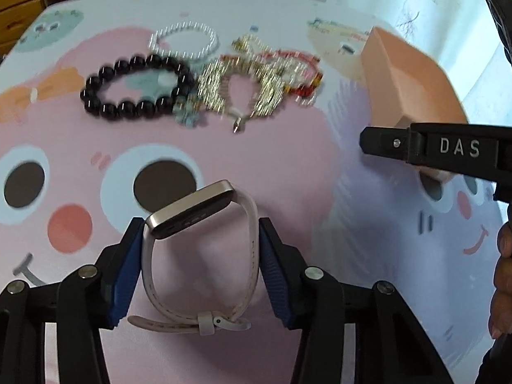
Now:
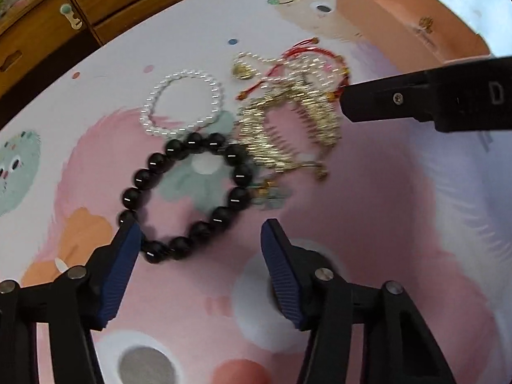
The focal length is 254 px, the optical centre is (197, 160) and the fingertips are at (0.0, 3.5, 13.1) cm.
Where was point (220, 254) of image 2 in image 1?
[130, 131]
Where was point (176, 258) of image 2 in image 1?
[104, 118]
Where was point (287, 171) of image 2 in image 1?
[213, 111]
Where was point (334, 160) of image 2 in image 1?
[256, 126]
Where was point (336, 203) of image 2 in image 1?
[233, 151]
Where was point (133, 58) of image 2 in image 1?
[182, 4]
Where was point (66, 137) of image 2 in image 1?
[99, 26]
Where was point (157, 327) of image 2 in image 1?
[55, 154]
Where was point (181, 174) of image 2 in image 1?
[147, 77]
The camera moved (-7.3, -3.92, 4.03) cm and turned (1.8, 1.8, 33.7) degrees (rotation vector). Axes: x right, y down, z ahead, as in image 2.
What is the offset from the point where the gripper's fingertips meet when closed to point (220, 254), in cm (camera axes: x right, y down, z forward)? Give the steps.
Match in image 1: (130, 131)
Lens distortion: small
Corrected for the turn = (130, 131) rotated by (-1.8, -1.8, -33.7) degrees = (119, 183)
Shift in x = 119 - 220 = -101 px
Pixels from centre = 119 - 197 = -78 px
Depth = (focal length · move right - pixels from centre · move ahead) / shift = (254 · (-7.3) - (-78) · 4.03) / (-101) = (-1854.2 - (-314.34)) / (-101) = -1539.86 / (-101) = 15.2 cm
Right of the camera ≈ 1.4 cm
Down from the camera ≈ 5.9 cm
Offset = (right, down, depth) - fingertips = (1.4, 5.9, 15.2) - (0.0, 3.5, 13.1) = (1.4, 2.4, 2.1) cm
Between the fingers? no
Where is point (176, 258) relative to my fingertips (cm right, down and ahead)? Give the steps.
Match in image 1: (104, 118)
Lens distortion: too large to triangulate
Depth by eye ≈ 14.3 cm
Right of the camera ≈ -1.3 cm
Down from the camera ≈ 5.8 cm
Offset = (right, down, depth) - fingertips = (-1.3, 5.8, 14.3) - (0.0, 3.5, 13.1) = (-1.3, 2.3, 1.2) cm
Between the fingers? no
